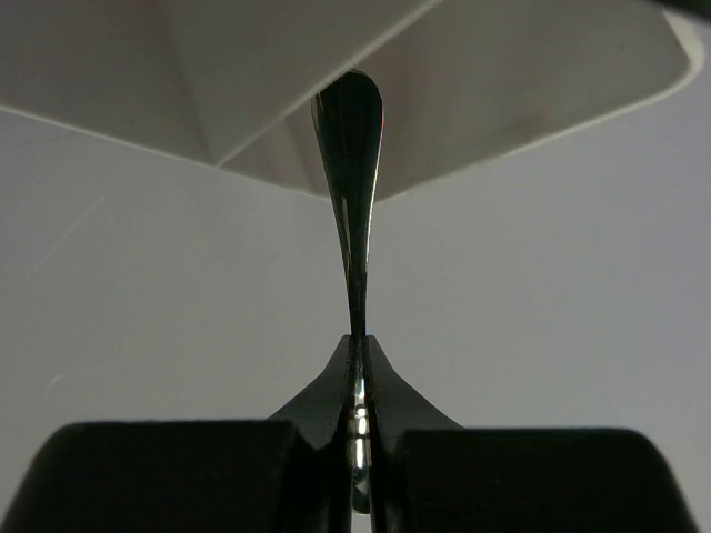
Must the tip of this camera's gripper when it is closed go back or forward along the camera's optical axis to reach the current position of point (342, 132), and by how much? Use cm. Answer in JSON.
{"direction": "back", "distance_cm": 3.5}

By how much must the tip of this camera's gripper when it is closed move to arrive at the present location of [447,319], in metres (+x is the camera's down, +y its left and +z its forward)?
(0.015, -0.062, 0.169)

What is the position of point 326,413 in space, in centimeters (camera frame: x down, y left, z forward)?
(2.4, 0.7, 7.6)

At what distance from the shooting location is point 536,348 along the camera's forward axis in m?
0.341

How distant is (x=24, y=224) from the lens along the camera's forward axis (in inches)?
9.53

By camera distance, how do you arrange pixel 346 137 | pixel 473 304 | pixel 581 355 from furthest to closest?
pixel 581 355
pixel 473 304
pixel 346 137

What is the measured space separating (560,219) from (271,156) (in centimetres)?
28.4

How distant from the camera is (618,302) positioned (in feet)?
1.182

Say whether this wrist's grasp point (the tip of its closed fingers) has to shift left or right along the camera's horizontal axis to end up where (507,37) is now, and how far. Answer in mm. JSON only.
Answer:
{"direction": "right", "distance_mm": 32}

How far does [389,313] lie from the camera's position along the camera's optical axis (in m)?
0.306

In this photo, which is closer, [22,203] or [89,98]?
[89,98]

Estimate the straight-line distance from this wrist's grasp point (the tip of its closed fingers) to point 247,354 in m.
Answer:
0.155

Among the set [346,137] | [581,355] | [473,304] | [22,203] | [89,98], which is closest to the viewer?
[89,98]

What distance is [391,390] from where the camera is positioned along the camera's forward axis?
90 mm

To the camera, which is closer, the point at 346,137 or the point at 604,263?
the point at 346,137

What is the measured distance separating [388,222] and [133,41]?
8.61 inches

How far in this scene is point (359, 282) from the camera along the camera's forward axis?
0.132 metres

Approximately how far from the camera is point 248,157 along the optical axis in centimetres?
11.5

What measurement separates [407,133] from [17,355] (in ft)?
0.850

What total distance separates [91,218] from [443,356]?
0.805ft

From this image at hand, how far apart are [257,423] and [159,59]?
9.3 cm

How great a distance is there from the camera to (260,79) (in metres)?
0.086

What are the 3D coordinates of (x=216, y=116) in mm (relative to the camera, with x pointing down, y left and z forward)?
(-35, 33, 98)

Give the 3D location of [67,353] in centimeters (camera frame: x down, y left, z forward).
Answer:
(4.7, 17.4, 25.3)

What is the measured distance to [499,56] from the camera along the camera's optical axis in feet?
0.317

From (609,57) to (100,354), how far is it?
0.283 m

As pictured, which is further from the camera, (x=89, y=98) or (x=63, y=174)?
(x=63, y=174)
